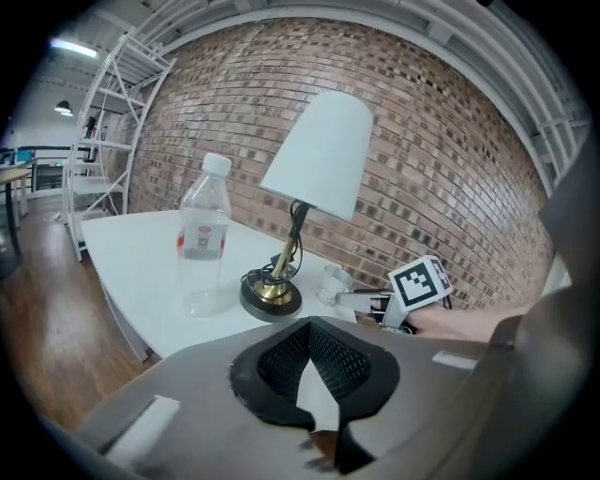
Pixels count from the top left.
Between pixel (x=304, y=277) and the lamp near (x=314, y=155), which is at greater depth?
Pixel (x=304, y=277)
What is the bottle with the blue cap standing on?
A white table, but its cap is white.
Which has the lower depth value, pixel (x=330, y=176) or pixel (x=369, y=274)?
Pixel (x=330, y=176)
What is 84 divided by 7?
It's 12.
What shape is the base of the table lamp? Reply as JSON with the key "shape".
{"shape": "round"}
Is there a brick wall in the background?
Yes, there is.
Pixel (x=309, y=184) is how far from the camera?
0.156 m
